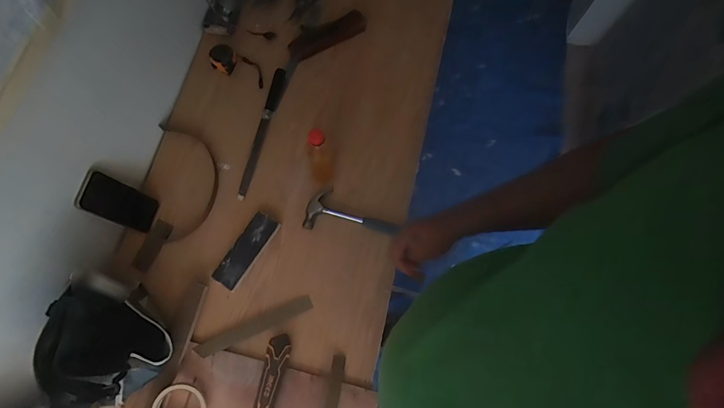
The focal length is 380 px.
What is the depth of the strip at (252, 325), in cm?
77.4
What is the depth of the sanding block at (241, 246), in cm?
80.2
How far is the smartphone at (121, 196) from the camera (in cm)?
77.3
